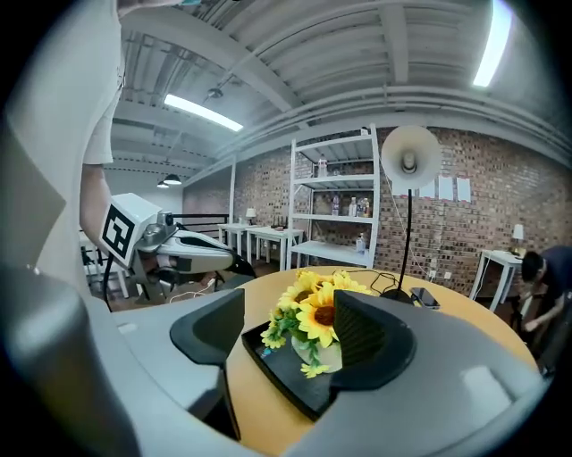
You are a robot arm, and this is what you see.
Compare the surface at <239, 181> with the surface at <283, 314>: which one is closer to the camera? The surface at <283, 314>
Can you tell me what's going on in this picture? A gripper reaches toward a pot of yellow sunflowers on a dark tray on a round wooden table, in a workshop-like room with a lamp, white shelves and a brick-patterned wall, with people nearby.
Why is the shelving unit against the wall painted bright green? The shelving unit isn't green; it's white.
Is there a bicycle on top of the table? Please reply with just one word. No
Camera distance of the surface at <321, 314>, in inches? Roughly 7.0 inches
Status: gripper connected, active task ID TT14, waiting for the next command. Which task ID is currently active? The active task ID is TT14.
